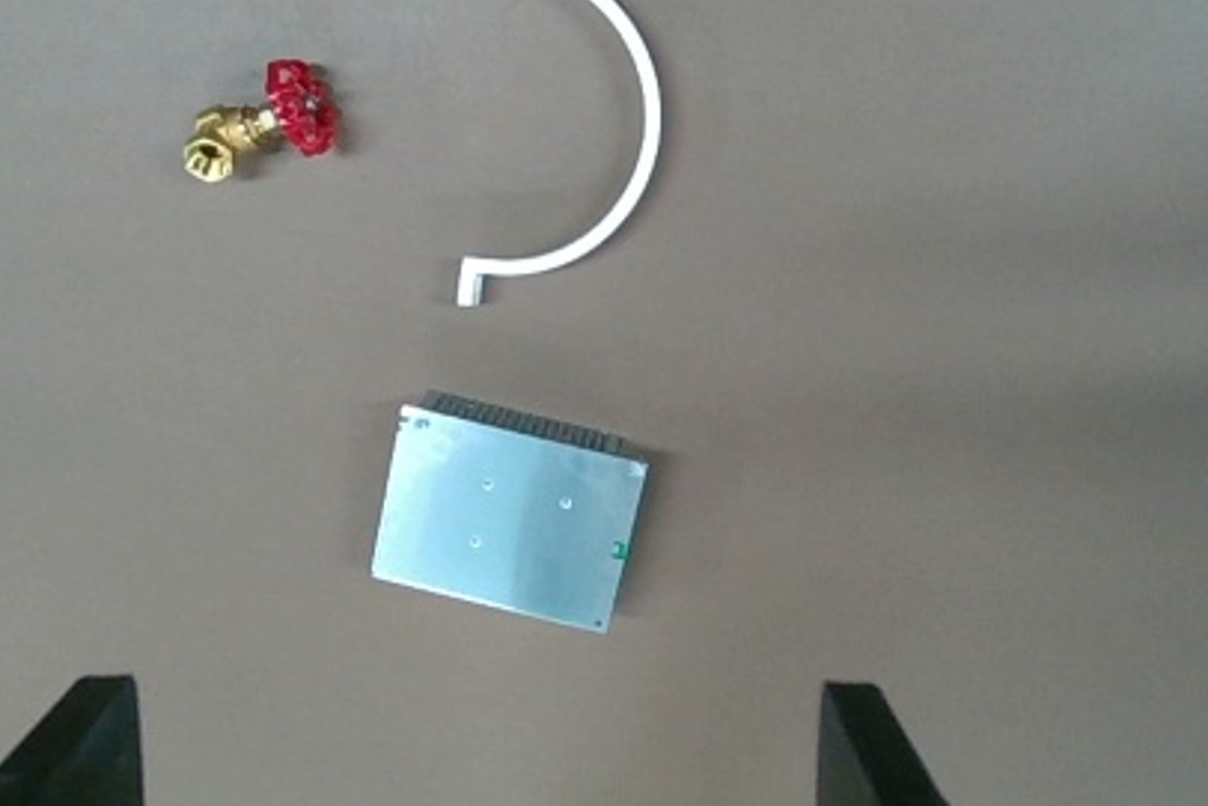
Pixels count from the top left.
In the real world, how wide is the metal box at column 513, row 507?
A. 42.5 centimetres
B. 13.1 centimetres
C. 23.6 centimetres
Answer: B
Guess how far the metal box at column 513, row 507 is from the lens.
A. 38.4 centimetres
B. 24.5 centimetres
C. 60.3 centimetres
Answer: C
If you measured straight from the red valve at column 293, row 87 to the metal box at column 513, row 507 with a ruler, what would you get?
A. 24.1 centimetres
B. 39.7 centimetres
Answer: A
